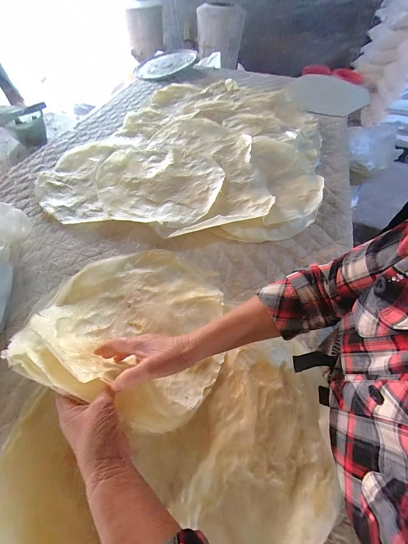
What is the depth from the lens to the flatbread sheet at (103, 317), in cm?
41.9
